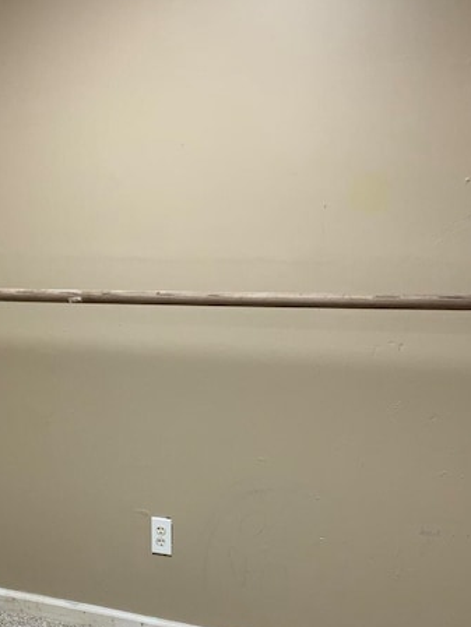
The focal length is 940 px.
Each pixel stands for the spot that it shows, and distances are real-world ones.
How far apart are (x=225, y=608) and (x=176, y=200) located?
1.05 m

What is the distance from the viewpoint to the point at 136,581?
2475mm

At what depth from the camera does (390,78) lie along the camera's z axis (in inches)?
86.3

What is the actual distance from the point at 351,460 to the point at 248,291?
483mm

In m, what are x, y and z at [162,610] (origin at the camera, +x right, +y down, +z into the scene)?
(-0.19, 0.80, 2.45)

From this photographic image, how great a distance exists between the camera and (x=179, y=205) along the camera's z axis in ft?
7.84

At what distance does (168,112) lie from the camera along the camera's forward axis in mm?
2395

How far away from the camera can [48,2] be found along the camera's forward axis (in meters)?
2.52

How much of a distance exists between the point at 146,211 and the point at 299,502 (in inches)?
32.8

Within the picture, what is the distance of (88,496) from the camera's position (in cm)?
253

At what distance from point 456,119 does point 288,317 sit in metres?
0.57

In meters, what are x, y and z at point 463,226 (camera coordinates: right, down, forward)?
(0.50, -0.19, 2.14)

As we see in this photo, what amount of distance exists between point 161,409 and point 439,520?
29.5 inches

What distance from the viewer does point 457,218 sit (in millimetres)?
2140

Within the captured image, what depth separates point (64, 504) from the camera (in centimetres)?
256

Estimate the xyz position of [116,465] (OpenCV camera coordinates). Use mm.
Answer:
(-320, 410, 2492)

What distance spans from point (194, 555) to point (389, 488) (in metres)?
0.55

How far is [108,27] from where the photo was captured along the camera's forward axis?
2.45 meters
